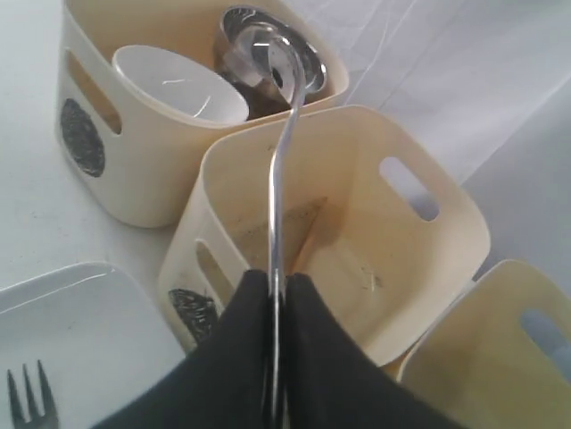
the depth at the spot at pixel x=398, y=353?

approximately 0.253 metres

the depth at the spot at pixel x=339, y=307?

approximately 0.435 metres

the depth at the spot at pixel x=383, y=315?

approximately 0.441 metres

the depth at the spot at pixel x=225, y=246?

approximately 0.249 metres

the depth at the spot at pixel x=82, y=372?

approximately 0.290 metres

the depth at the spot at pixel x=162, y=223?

approximately 0.377 metres

